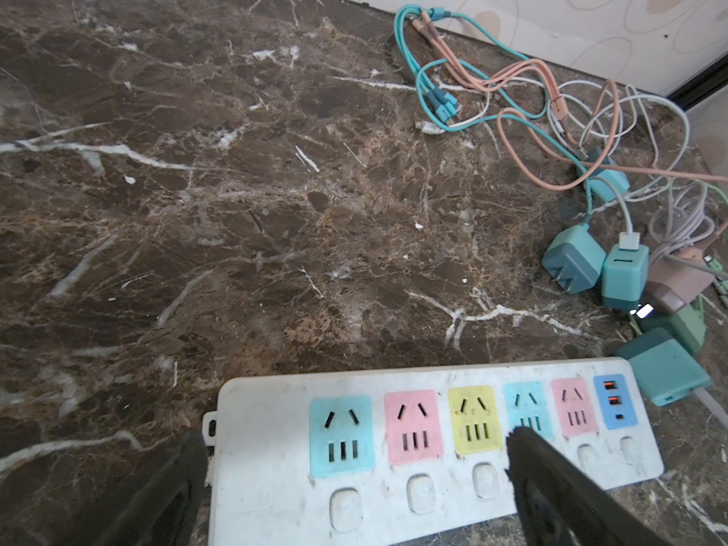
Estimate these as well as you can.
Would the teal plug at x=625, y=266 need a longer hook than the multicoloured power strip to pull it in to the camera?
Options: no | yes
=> yes
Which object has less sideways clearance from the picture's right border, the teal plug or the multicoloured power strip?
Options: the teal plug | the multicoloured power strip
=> the teal plug
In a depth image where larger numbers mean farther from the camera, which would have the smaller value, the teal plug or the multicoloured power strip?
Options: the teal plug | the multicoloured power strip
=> the multicoloured power strip
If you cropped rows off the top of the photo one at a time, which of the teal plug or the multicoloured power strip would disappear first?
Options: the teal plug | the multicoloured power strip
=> the teal plug
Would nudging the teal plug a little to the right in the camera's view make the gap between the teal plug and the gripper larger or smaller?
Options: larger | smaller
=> larger
